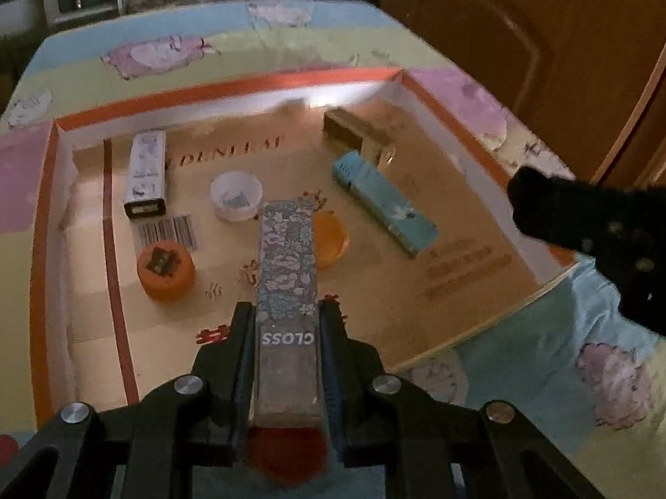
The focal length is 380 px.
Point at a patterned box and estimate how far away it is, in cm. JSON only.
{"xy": [286, 266], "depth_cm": 12.5}
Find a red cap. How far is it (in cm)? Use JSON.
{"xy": [286, 457], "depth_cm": 13.4}
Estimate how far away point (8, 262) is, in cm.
18.5
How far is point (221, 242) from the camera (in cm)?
21.1
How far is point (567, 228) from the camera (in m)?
0.121
